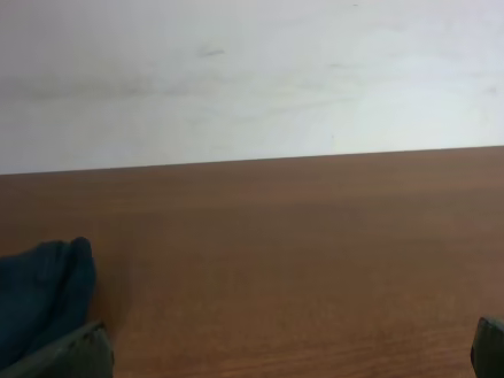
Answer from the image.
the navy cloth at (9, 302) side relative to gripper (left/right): Left
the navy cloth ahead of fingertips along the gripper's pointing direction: 16.0 centimeters
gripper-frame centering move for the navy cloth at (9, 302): 22.9 centimeters left and 12.6 centimeters down
